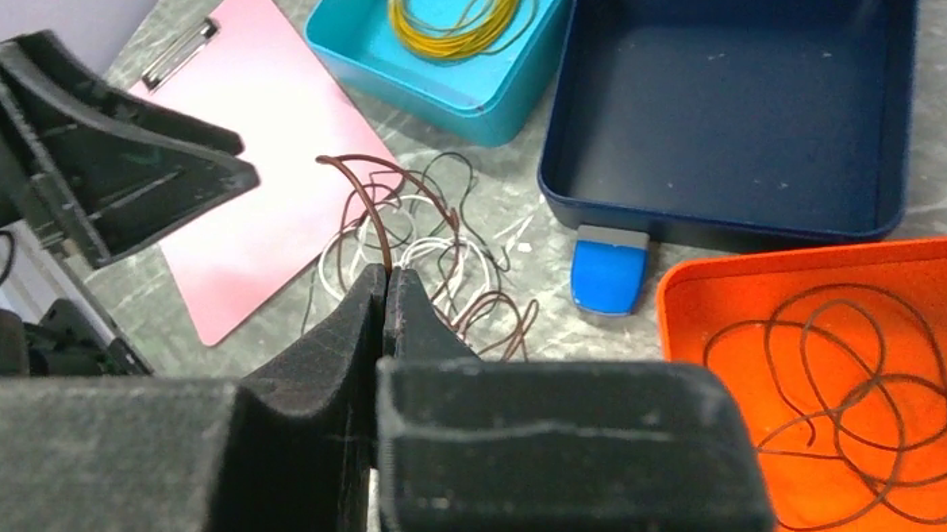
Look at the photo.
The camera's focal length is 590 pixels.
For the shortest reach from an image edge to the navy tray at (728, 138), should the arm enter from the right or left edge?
right
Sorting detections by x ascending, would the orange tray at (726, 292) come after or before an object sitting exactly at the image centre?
after
